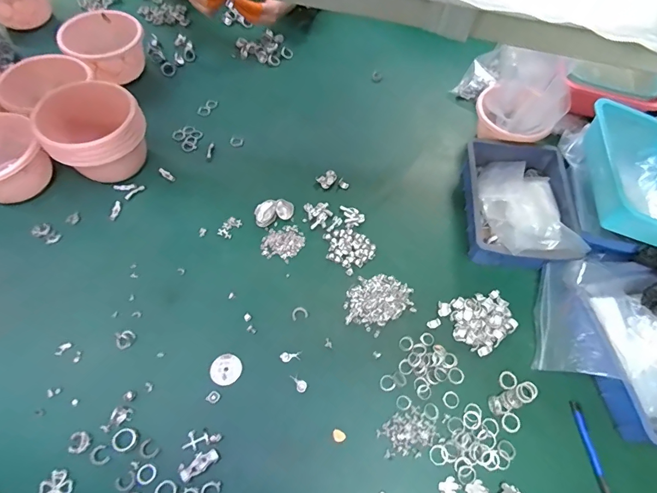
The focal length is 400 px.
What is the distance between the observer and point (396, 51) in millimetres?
944

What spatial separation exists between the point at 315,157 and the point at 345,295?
0.302 meters

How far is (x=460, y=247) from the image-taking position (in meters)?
0.701

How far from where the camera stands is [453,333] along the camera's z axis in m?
0.612

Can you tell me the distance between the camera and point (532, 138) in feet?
2.352

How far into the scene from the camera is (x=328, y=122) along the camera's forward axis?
2.761 feet

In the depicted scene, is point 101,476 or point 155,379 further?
point 155,379

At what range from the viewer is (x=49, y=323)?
64.0 cm

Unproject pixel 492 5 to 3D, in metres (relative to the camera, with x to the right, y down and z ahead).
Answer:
(0.104, -0.153, 0.248)

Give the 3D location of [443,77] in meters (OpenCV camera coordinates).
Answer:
(0.268, -0.391, 0.917)

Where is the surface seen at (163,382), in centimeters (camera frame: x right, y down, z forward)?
(-22.7, 19.0, 59.0)

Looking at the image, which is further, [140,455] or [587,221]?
[587,221]

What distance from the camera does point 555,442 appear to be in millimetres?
530

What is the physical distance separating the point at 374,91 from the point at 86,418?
77.6 cm

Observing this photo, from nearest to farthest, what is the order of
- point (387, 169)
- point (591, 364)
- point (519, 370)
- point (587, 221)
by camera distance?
point (591, 364)
point (519, 370)
point (587, 221)
point (387, 169)

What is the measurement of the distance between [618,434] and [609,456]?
3.5 centimetres

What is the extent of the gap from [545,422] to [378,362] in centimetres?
24.9

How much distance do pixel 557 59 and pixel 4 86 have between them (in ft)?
3.367

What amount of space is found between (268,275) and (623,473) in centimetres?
58.3

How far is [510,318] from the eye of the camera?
1.991ft

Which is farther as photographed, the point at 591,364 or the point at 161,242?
the point at 161,242

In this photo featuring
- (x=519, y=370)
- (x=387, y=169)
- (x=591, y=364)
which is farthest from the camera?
(x=387, y=169)

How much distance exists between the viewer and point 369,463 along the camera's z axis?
52.6cm
